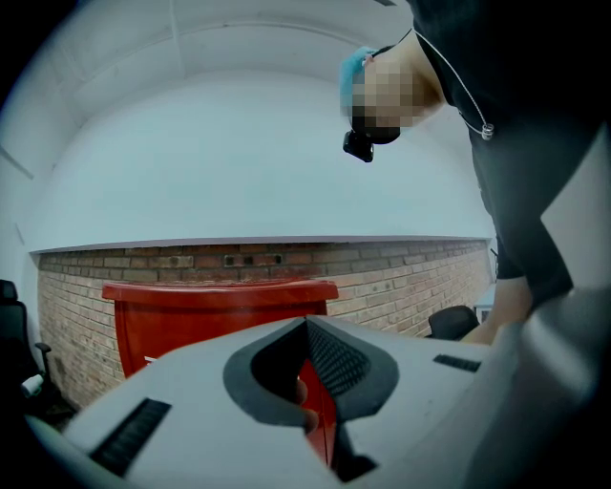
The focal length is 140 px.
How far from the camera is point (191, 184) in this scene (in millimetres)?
426

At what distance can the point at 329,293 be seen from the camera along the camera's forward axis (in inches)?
6.97

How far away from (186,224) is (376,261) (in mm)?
811

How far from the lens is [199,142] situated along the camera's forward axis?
469 millimetres

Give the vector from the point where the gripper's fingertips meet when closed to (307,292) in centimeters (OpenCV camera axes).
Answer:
(-0.4, 0.5, 6.0)

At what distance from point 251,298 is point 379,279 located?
66.7 centimetres

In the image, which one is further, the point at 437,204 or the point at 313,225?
the point at 437,204

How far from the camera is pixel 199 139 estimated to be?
47.1 cm

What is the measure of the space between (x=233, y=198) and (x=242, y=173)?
0.111m

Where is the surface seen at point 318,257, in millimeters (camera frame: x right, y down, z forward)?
(59, 55, 617)

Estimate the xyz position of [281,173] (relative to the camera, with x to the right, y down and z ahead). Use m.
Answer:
(-0.091, -0.274, 0.517)

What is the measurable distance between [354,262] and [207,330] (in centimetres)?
61.7

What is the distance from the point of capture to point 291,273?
0.577 m

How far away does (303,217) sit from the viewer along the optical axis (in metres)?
0.495

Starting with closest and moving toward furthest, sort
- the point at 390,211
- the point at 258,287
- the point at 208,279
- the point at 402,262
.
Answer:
the point at 258,287, the point at 208,279, the point at 390,211, the point at 402,262

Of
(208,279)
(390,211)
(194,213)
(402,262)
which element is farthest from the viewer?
(402,262)

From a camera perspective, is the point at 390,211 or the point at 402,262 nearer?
the point at 390,211

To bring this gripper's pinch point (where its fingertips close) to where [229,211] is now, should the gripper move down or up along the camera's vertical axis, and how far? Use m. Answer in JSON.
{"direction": "up", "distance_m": 0.163}

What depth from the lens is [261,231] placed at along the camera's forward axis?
450 millimetres

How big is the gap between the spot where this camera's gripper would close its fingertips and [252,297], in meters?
0.080

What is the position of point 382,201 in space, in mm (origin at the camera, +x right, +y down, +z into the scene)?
(361, -204, 611)

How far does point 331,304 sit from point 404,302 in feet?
1.417

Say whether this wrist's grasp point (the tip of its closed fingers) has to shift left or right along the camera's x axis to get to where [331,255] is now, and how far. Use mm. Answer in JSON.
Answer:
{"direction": "right", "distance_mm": 112}

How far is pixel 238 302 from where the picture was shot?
5.81 inches

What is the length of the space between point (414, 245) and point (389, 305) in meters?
0.413

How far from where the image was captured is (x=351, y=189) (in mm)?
579

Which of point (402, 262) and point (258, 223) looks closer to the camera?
point (258, 223)
